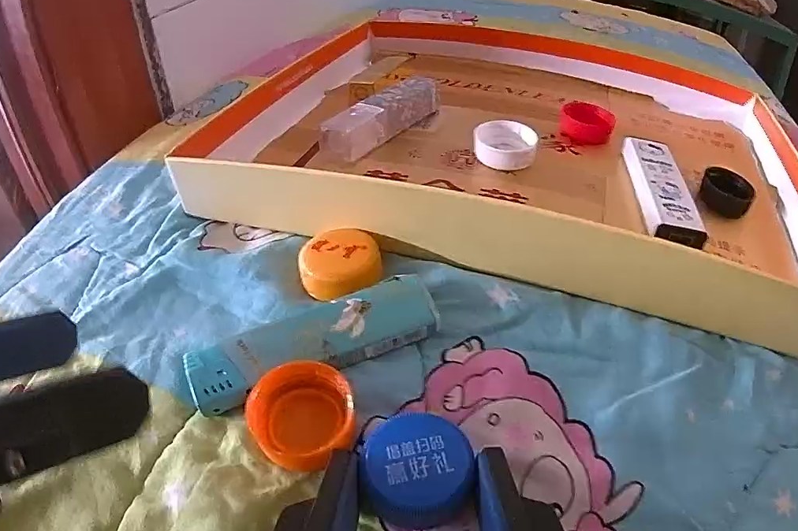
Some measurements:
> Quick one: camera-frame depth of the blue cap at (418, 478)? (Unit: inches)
It's about 4.5 inches away.
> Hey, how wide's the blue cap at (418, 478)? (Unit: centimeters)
2.8 centimeters or so.
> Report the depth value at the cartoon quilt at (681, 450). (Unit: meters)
It's roughly 0.128 meters from the lens.
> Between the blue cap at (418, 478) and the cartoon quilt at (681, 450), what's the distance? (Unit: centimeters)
Just about 8.0 centimeters.
